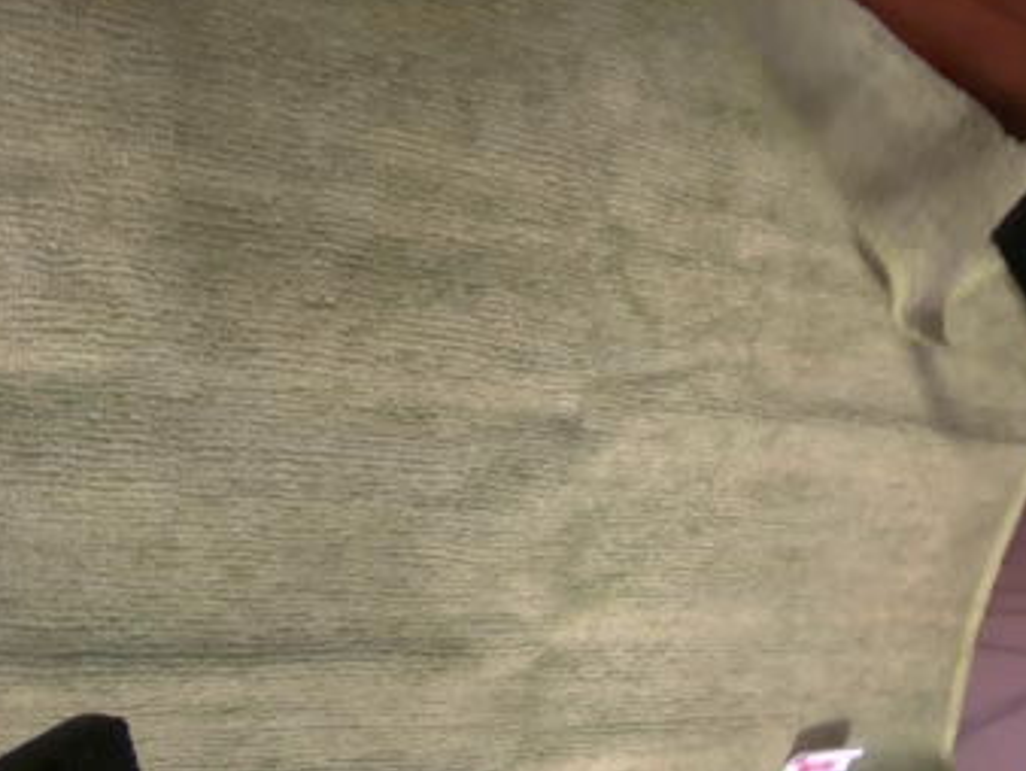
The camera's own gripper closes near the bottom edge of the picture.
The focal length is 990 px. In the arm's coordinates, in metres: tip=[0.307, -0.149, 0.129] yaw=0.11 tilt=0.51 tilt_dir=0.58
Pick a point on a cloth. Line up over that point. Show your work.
Cloth: pixel (408, 438)
Spot straight below the gripper: (288, 428)
Gap right in the image ≈ 0.027 m
Gap up in the image ≈ -0.005 m
Image right, in the arm's axes = (cos(yaw), sin(yaw)) = (cos(0.11), sin(0.11)) = (0.994, 0.110)
Image up, in the arm's axes = (-sin(yaw), cos(yaw)) = (-0.110, 0.994)
Move = gap right × image right + gap up × image up = 0.027 × (0.994, 0.110) + (-0.005) × (-0.110, 0.994) = (0.027, -0.002) m
New position = tip + move = (0.307, -0.149) + (0.027, -0.002) = (0.334, -0.151) m
Length of the move = √(0.027² + (-0.002)²) = 0.027 m
Lined up already (within 0.02 m)? 0.027 ≥ 0.02, so no
